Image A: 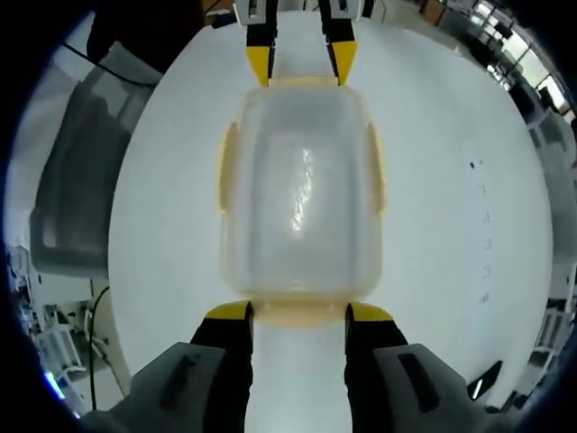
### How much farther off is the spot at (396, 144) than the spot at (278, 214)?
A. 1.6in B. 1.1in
A. 1.6in

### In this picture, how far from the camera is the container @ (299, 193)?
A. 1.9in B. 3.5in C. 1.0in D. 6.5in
D. 6.5in

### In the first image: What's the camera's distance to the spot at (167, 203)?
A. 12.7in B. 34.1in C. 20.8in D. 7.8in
D. 7.8in

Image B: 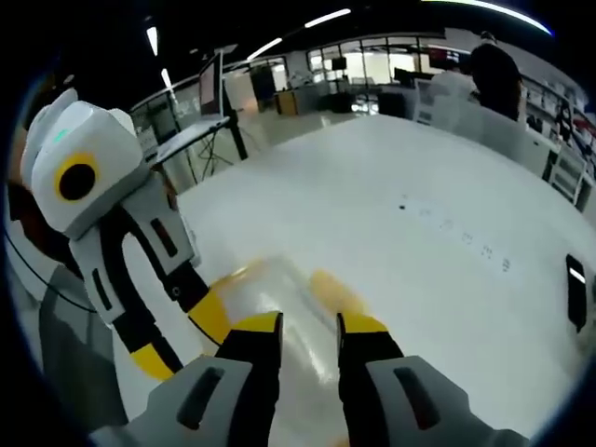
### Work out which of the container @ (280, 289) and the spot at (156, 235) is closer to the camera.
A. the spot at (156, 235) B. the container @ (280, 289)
A. the spot at (156, 235)

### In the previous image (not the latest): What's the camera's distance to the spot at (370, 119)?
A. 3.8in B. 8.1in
B. 8.1in

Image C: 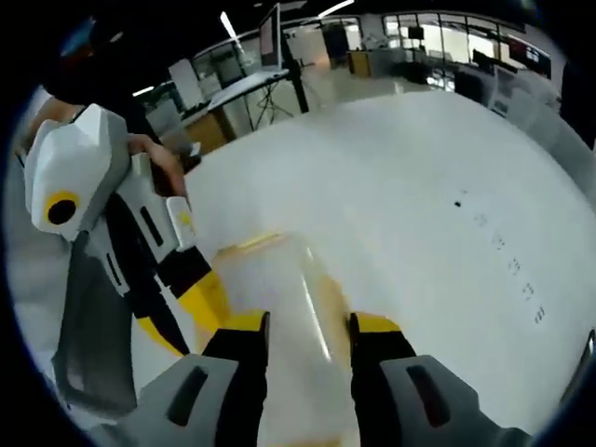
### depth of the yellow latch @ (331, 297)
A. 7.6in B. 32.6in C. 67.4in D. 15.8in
A. 7.6in

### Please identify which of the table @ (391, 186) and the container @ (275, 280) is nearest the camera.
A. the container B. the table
A. the container

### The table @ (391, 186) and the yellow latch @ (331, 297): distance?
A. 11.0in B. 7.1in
B. 7.1in

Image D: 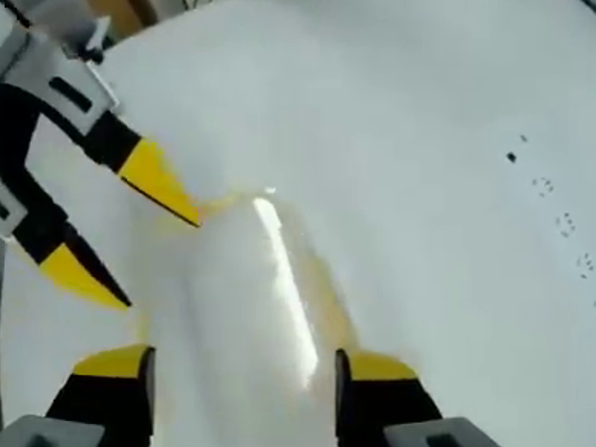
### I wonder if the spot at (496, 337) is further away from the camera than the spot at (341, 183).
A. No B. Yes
A. No

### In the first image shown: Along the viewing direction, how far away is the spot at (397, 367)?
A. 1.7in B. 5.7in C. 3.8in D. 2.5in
A. 1.7in

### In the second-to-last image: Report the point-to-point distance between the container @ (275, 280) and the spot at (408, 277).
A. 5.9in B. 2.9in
A. 5.9in

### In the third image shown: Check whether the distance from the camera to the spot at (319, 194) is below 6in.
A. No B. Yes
A. No

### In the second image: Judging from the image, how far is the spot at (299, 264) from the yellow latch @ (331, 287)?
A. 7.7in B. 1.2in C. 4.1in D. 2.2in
D. 2.2in

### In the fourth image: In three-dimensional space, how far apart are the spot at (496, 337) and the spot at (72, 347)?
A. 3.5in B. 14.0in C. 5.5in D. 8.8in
B. 14.0in

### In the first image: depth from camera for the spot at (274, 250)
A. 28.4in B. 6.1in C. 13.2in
B. 6.1in

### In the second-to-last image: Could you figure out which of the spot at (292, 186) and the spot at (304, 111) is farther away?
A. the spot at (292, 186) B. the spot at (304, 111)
B. the spot at (304, 111)

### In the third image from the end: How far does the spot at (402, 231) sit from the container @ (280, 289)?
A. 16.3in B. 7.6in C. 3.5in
B. 7.6in

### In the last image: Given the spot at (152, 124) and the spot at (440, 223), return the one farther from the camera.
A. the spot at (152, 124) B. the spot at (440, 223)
A. the spot at (152, 124)

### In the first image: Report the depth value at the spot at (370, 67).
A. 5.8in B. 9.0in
B. 9.0in

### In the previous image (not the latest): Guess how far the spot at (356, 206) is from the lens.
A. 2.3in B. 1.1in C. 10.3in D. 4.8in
C. 10.3in

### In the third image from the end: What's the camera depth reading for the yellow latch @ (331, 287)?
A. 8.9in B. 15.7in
A. 8.9in

